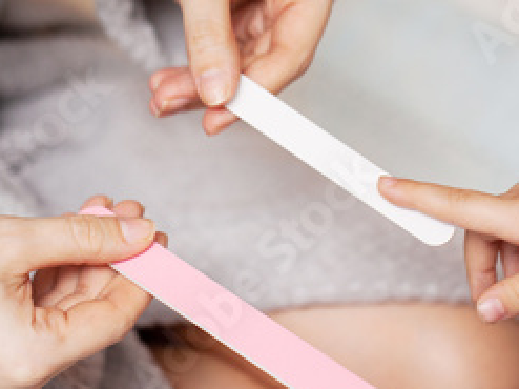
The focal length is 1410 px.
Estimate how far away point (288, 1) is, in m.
0.69
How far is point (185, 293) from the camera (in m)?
0.60
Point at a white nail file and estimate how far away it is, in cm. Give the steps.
Pixel: (328, 158)
Edges: (236, 91), (446, 242)
Apparent size = √((446 − 236)² + (242 − 91)²) = 259 px
True size ≈ 11.4 cm
Depth = focal length × true size / apparent size = 1410 × 11.4 / 259 = 62.1 cm
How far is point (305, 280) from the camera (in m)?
0.71
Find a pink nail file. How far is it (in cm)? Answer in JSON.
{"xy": [274, 350], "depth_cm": 58.7}
